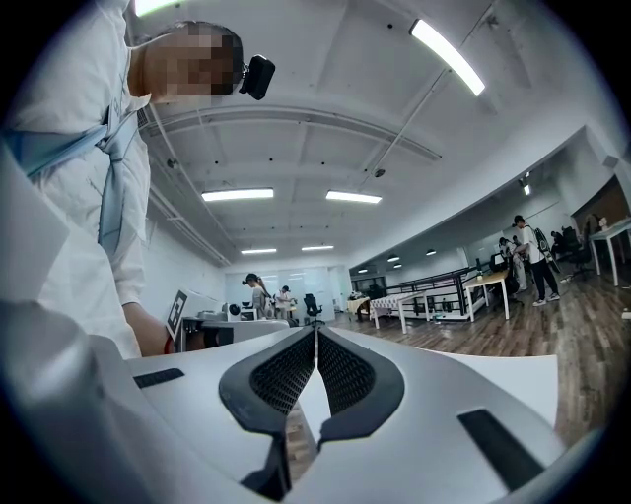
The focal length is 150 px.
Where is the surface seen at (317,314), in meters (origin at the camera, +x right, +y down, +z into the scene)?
(0.081, 2.361, 5.492)

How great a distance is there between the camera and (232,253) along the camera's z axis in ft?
18.26

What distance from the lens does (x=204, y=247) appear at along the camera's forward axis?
11.750ft

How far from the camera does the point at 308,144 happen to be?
2.29 metres

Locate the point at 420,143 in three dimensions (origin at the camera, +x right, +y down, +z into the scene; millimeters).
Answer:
(1931, -2036, 2046)

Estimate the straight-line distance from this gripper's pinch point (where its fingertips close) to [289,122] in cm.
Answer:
252.3

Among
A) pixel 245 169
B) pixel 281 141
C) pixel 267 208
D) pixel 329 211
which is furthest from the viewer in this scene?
pixel 329 211

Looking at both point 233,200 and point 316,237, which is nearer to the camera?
point 233,200

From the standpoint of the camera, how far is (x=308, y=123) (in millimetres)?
1735

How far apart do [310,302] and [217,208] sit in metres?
4.18

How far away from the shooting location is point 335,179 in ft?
10.64

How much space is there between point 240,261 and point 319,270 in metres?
3.22

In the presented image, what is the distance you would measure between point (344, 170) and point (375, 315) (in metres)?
3.54

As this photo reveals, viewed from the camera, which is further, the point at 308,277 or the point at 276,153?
the point at 308,277

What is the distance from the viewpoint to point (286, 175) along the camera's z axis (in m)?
2.94

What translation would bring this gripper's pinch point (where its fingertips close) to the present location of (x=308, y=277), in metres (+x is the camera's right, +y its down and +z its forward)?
(-0.298, 0.894, 5.721)

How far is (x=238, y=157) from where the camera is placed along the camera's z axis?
7.460 ft

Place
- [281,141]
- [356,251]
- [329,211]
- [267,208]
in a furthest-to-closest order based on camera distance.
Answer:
[356,251] → [329,211] → [267,208] → [281,141]

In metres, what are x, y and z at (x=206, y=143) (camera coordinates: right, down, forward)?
(-1.834, -1.852, 1.831)

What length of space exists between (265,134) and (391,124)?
2015 millimetres

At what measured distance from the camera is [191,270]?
3424 mm

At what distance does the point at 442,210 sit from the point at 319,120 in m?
2.88

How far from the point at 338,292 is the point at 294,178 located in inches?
176.12

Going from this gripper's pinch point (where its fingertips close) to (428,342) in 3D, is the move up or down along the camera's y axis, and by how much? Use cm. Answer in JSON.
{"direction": "down", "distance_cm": 139.9}

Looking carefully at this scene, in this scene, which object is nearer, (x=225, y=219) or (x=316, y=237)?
(x=225, y=219)

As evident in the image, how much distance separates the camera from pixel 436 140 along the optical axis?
1929 mm

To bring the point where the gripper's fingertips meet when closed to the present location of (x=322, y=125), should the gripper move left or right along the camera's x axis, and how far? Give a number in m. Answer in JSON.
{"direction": "right", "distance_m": 0.109}
